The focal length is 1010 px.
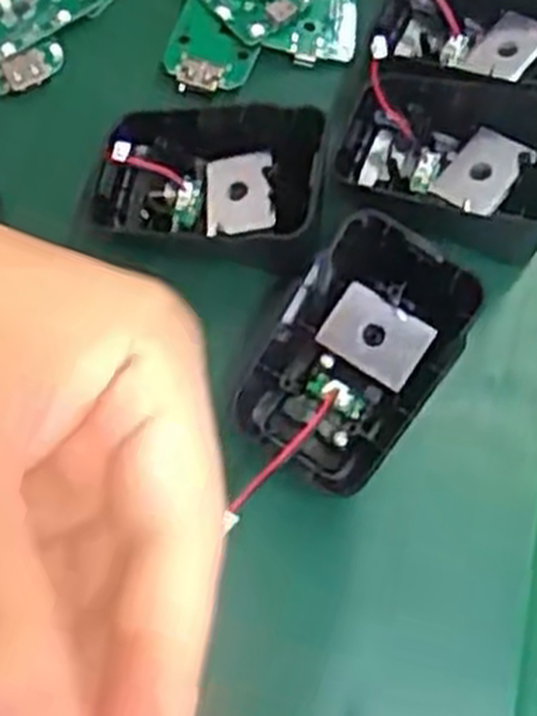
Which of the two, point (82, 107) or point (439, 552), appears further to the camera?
point (82, 107)

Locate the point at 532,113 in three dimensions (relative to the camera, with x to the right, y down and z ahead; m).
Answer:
(0.077, -0.072, 0.292)

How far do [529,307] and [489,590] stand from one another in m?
0.09

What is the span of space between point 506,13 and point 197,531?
21.8 centimetres

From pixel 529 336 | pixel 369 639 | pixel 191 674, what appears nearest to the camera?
pixel 191 674

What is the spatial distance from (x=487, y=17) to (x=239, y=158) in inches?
3.83

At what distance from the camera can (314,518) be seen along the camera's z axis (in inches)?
11.31

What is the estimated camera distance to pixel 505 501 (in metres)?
0.29

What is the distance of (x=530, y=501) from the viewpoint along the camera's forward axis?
0.948 feet

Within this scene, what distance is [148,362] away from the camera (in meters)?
0.18

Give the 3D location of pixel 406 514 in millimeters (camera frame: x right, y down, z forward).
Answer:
(38, 42, 285)

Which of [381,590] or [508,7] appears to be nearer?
[381,590]

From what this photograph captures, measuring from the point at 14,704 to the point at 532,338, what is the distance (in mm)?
200

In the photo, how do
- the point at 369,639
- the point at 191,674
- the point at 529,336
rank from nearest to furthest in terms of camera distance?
the point at 191,674 < the point at 369,639 < the point at 529,336

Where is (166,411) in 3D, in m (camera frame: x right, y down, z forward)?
(-0.018, 0.009, 0.184)

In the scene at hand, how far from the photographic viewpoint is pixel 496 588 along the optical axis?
0.928ft

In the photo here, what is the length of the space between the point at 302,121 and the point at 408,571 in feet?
0.42

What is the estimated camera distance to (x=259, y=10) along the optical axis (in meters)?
0.33

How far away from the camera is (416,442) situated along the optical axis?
0.942ft

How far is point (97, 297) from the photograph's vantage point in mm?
187

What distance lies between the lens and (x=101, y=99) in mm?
331

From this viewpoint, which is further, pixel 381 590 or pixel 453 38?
pixel 453 38
